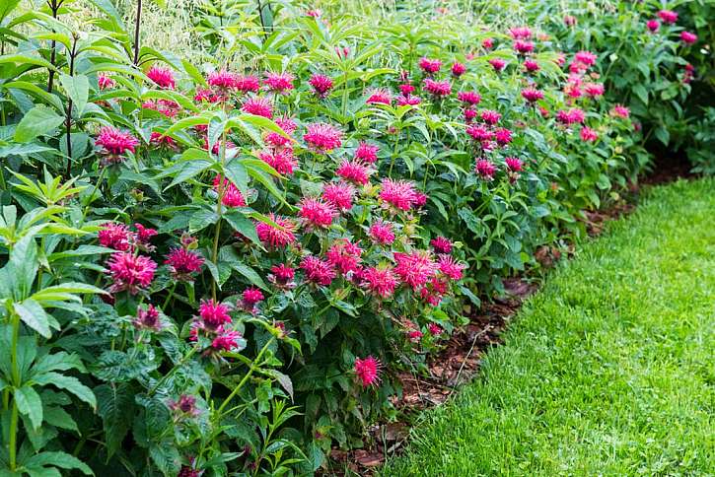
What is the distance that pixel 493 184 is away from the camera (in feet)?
10.9

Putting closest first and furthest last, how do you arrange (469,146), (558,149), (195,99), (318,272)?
(318,272) → (195,99) → (469,146) → (558,149)

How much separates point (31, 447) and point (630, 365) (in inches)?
88.1

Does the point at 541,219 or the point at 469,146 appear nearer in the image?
the point at 469,146

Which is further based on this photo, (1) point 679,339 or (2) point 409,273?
(1) point 679,339

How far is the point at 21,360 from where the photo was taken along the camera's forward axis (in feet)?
4.70

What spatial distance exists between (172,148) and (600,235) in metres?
2.87

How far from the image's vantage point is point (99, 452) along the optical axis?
165 centimetres

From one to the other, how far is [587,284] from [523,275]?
1.06ft

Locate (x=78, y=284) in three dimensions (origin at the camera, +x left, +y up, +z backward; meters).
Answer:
(0.53, -0.09, -1.45)

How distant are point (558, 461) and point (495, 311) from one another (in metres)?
1.14

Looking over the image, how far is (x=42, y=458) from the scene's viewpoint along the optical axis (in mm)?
1441

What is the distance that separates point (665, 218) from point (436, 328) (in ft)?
7.93

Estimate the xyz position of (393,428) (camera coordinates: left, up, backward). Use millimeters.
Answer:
(-129, -669, -2705)

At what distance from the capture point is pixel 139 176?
1881 mm

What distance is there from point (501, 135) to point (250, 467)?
1.62 meters

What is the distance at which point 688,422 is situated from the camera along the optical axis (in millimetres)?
2619

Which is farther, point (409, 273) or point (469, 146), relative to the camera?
point (469, 146)

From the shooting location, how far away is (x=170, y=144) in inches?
80.9

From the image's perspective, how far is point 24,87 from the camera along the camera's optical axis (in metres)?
1.81

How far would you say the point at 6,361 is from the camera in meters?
1.42

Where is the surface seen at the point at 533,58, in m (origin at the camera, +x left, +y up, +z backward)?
(-0.87, 0.89, -3.81)

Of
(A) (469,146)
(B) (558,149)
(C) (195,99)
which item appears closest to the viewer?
(C) (195,99)
